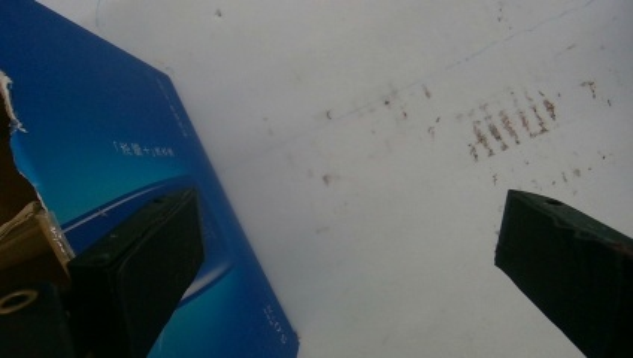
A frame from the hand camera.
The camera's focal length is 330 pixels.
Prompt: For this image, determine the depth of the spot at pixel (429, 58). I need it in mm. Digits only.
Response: 250

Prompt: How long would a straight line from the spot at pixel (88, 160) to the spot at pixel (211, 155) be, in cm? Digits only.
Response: 13.6

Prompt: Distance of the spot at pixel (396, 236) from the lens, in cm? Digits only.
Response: 26.2

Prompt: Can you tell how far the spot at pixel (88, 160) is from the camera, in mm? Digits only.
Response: 128

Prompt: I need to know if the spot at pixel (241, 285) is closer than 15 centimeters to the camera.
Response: no

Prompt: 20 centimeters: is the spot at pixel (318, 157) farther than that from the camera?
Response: yes

